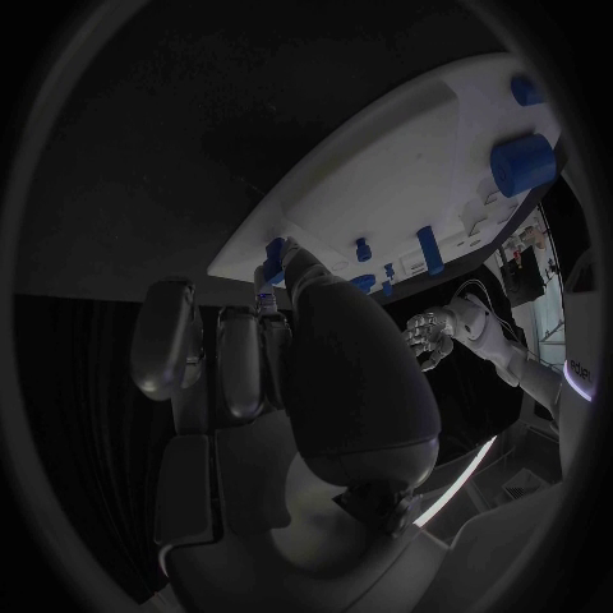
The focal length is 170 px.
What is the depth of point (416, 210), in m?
0.11
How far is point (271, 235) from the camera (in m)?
0.14
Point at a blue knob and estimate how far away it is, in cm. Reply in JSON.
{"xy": [364, 254], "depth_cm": 13.9}
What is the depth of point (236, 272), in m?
0.18
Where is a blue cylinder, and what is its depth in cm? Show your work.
Pixel: (427, 236)
Endpoints: (423, 228), (437, 273)
Apparent size = sqrt((437 - 423)^2 + (273 - 228)^2) = 47 px
True size ≈ 3.8 cm
Depth = focal length * true size / apparent size = 170 * 3.8 / 47 = 13.7 cm
